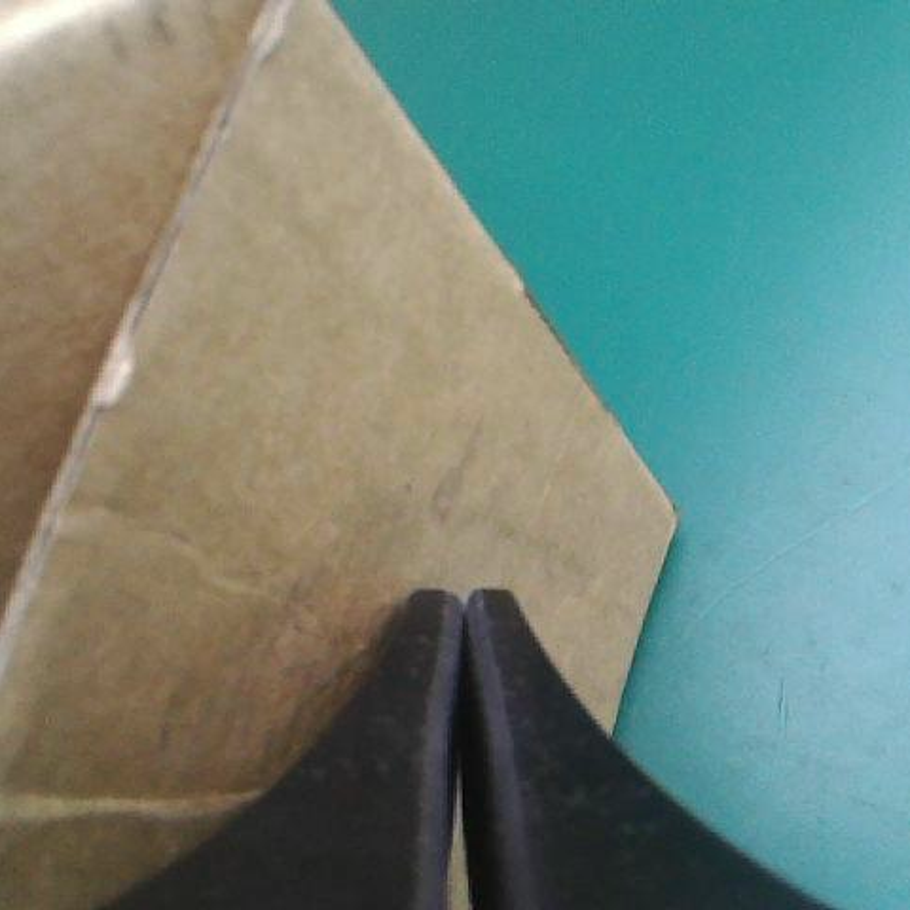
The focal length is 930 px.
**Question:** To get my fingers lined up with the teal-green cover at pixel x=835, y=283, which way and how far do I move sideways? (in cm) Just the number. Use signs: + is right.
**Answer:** 10.3

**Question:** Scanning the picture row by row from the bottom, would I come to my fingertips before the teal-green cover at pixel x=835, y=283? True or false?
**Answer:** True.

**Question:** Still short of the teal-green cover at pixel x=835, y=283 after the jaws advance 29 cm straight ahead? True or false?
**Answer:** False.

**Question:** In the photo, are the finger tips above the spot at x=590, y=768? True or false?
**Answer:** True.

